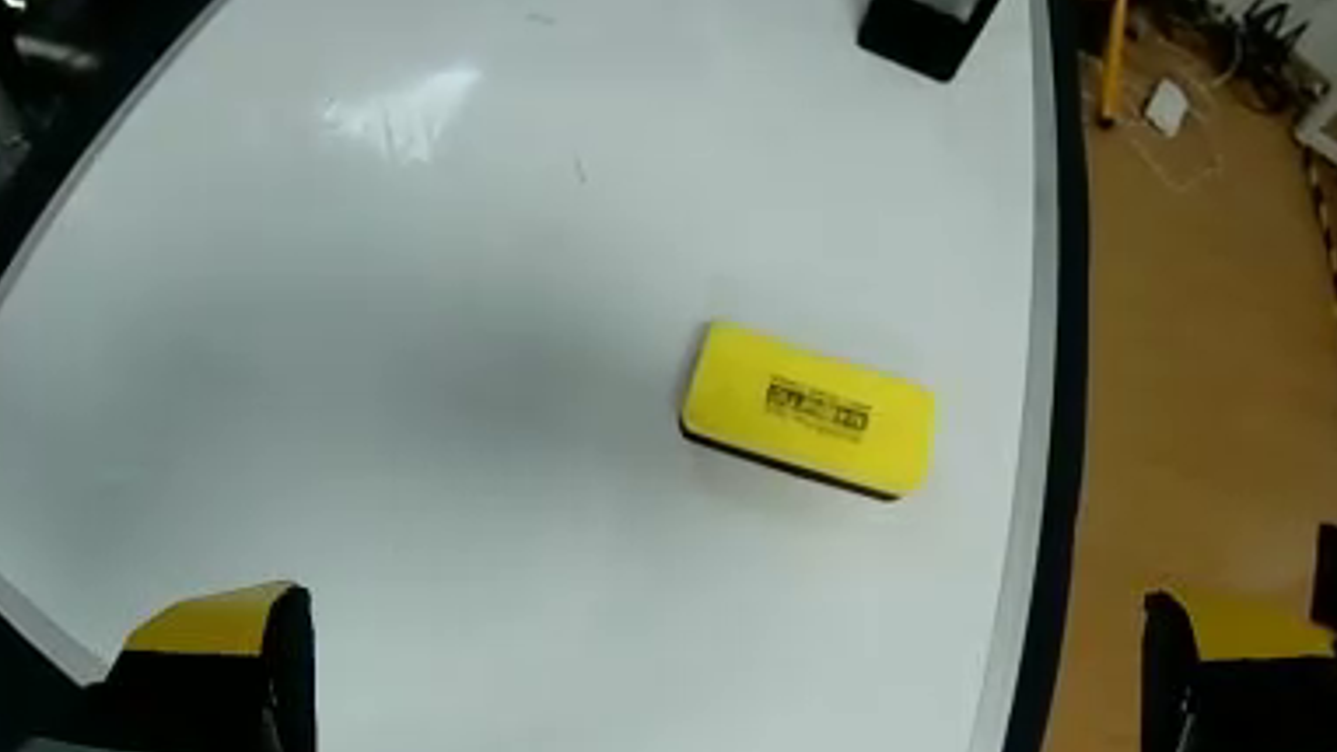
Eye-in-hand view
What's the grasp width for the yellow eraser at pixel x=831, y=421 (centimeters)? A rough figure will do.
5 centimeters.

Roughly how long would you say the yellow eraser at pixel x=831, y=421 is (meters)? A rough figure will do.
0.11 meters.

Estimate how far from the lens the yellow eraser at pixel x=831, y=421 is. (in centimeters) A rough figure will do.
31 centimeters.

